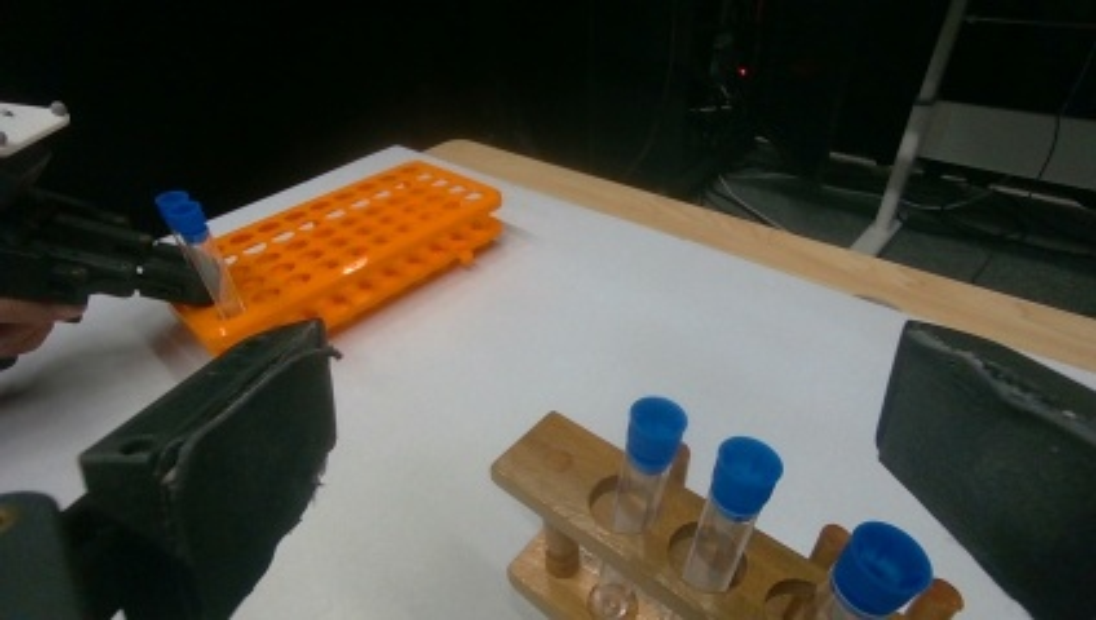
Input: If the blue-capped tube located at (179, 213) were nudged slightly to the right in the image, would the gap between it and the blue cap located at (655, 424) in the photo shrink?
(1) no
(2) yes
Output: 2
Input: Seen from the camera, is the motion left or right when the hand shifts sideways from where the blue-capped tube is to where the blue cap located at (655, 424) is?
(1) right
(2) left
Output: 1
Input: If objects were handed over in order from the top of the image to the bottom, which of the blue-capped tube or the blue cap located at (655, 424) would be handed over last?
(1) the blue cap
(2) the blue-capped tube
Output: 1
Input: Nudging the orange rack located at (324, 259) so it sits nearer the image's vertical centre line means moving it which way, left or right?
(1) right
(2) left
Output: 1
